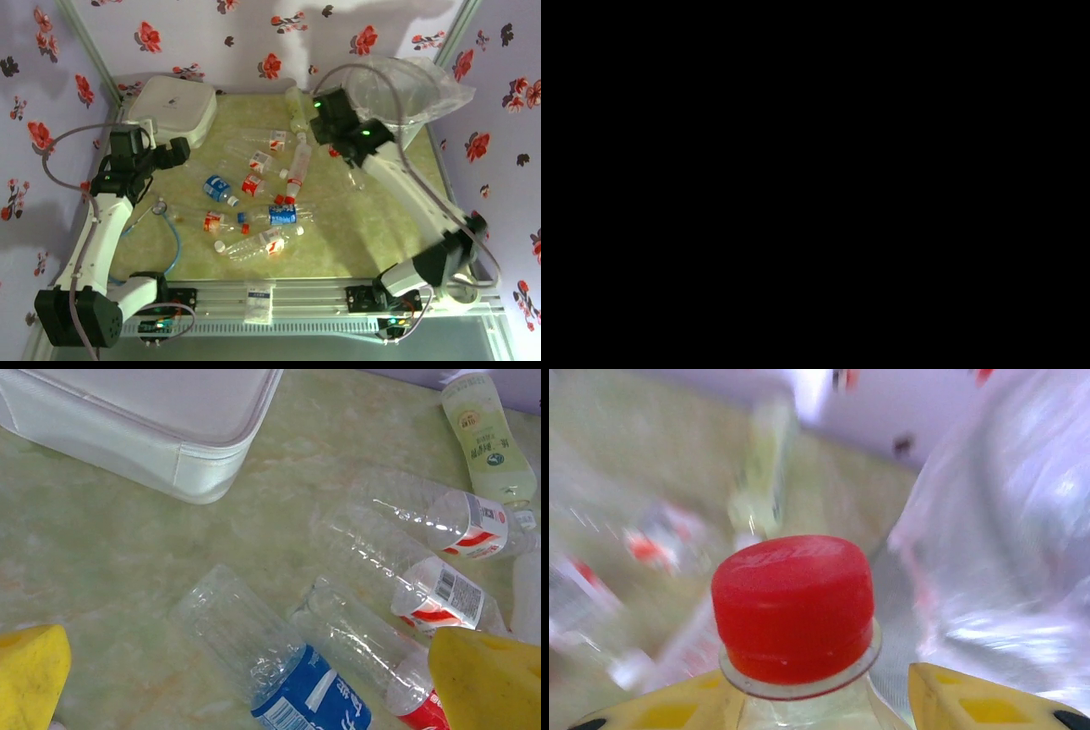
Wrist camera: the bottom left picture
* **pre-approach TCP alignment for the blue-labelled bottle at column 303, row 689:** right by 4 cm, then down by 17 cm
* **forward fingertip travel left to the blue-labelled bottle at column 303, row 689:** 9 cm
